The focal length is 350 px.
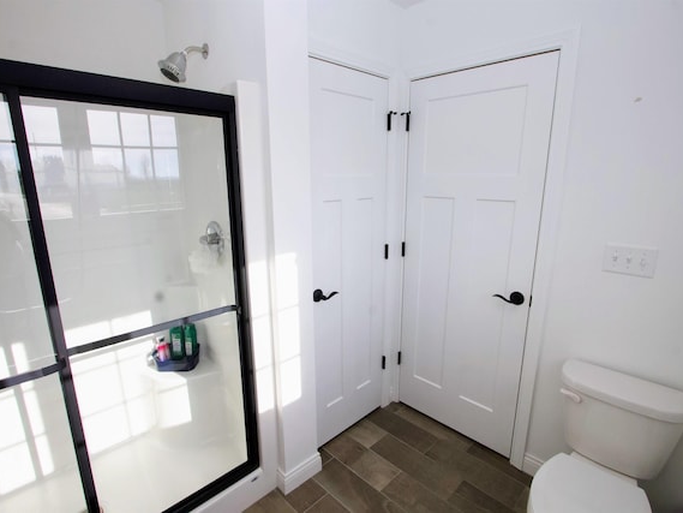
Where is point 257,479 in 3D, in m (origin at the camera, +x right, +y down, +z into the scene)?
(-0.41, 1.09, 1.69)

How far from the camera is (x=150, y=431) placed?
2043 millimetres

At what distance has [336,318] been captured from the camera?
6.52 ft

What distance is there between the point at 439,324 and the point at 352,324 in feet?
1.77

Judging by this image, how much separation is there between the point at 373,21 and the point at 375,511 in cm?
246

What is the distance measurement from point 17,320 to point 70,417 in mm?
770

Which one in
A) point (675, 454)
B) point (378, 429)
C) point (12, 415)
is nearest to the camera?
point (675, 454)

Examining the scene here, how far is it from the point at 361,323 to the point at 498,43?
5.36 feet

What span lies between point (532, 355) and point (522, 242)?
57 cm

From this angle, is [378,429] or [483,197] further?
[378,429]

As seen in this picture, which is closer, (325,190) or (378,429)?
(325,190)

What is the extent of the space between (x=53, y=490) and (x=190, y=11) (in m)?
2.40

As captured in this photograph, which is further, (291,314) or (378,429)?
(378,429)

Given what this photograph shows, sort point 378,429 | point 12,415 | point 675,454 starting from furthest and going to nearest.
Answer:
point 378,429 > point 12,415 > point 675,454

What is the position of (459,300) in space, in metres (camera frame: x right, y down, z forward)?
(0.68, 0.26, 2.01)

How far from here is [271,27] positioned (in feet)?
4.33

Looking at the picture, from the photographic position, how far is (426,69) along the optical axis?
190cm

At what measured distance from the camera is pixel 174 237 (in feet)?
6.48

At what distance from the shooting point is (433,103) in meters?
1.92

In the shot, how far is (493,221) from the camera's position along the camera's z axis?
1.80m

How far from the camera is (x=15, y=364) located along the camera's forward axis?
1626 mm

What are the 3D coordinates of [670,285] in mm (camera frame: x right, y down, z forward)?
(1282, 112, 1347)

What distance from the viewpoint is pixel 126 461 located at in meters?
1.89
